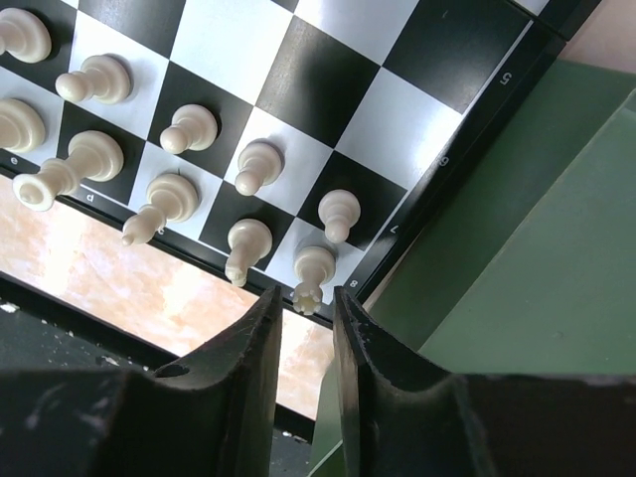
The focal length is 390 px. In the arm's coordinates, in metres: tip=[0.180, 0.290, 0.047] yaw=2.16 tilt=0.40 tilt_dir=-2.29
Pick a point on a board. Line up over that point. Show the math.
Board: pixel (379, 94)
Where the gripper would land: (308, 294)
Offset right in the image ≈ 0.022 m
Offset up in the image ≈ 0.071 m
Image right, in the arm's axes = (cos(yaw), sin(yaw)) = (cos(2.16), sin(2.16)) = (-0.556, 0.831)
Image up, in the arm's axes = (-sin(yaw), cos(yaw)) = (-0.831, -0.556)
Move = offset right × image right + offset up × image up = 0.022 × (-0.556, 0.831) + 0.071 × (-0.831, -0.556) = (-0.071, -0.021) m
Goal = tip + move = (0.180, 0.290) + (-0.071, -0.021) = (0.109, 0.269) m
Distance to move = √((-0.071)² + (-0.021)²) = 0.074 m
Lined up already (within 0.02 m)? 0.074 ≥ 0.02, so no
